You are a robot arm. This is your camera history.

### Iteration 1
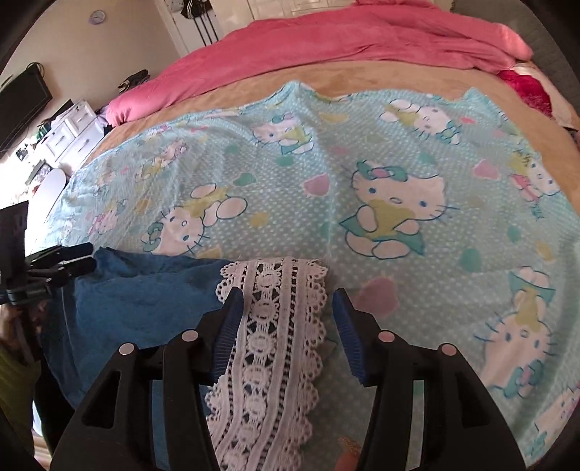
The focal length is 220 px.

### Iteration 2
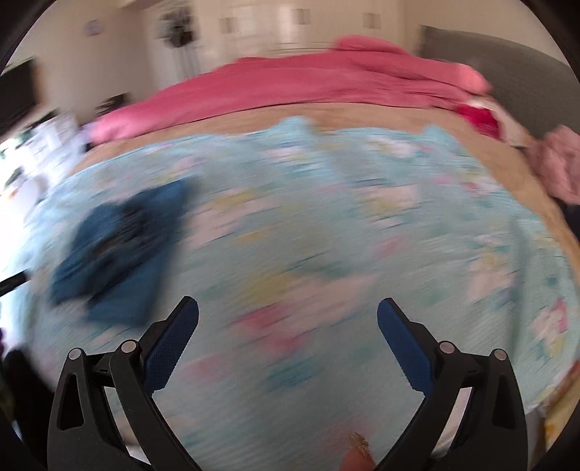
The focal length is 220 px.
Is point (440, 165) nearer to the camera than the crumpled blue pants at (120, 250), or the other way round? crumpled blue pants at (120, 250)
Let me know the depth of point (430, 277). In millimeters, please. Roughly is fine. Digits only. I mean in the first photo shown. 130
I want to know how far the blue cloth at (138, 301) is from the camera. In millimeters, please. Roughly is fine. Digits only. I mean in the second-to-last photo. 162
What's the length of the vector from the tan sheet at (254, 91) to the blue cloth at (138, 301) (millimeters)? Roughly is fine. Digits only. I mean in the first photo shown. 468
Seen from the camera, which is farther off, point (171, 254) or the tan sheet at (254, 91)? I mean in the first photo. tan sheet at (254, 91)
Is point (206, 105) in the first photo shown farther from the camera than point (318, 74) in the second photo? no
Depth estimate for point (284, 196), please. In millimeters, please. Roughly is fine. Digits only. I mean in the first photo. 211
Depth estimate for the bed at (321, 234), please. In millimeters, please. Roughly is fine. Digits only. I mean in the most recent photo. 229
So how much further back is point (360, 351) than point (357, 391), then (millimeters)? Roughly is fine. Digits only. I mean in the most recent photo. 21
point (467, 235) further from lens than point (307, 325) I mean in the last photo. yes
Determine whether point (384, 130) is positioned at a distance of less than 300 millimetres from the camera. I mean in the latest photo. no
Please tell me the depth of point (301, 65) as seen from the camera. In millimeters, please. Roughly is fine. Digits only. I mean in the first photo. 483
